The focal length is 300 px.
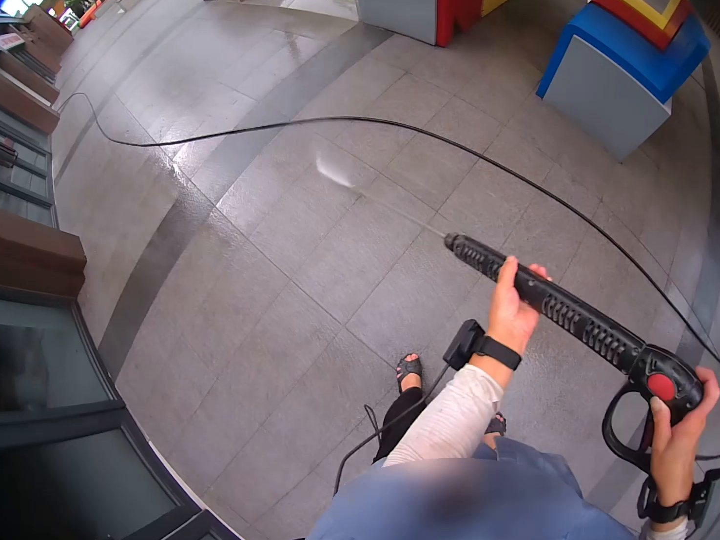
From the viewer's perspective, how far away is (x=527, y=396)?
102.5cm

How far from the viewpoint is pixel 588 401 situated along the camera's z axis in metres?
0.963

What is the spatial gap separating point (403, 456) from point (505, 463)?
0.186m

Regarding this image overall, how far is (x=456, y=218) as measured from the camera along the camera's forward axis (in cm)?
119.3

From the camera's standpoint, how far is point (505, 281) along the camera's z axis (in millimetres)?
371

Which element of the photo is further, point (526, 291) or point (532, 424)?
point (532, 424)

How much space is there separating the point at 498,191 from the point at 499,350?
1.066 metres

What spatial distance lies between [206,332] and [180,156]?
1.153 metres

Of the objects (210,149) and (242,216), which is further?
(210,149)

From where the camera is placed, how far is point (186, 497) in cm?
117.0

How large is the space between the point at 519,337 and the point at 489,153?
1159 mm

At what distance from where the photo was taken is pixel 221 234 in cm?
136.9

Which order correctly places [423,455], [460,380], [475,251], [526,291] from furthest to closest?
[475,251] → [526,291] → [460,380] → [423,455]

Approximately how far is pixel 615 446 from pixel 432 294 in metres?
0.932

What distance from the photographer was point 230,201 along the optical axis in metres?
1.421

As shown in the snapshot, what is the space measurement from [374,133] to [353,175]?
0.249 metres

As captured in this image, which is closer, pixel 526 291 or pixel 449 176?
pixel 526 291

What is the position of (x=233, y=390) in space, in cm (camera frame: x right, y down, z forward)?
(-60.1, 56.3, 124.0)

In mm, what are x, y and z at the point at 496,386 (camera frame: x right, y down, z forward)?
(158, 136, 305)

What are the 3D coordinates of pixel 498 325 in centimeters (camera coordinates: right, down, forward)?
(17.3, 7.0, 34.2)

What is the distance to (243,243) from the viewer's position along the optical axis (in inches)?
52.95

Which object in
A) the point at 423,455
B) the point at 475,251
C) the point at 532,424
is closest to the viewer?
the point at 423,455

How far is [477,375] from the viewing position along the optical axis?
317 millimetres
